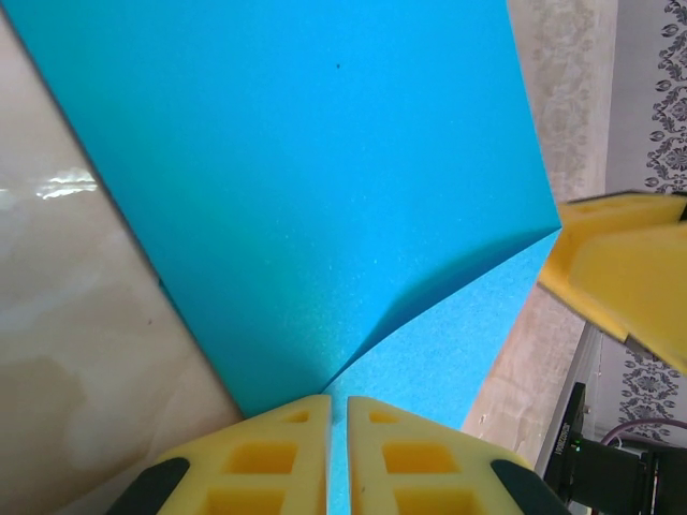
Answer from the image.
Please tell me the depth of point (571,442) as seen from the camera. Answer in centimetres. 40.1 centimetres.
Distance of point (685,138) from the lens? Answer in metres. 0.518 metres.
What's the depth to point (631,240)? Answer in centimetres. 9.4 centimetres.
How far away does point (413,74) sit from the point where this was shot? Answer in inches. 4.2 inches.
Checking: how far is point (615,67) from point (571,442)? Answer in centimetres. 44.3 centimetres.
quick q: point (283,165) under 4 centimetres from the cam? Nope.
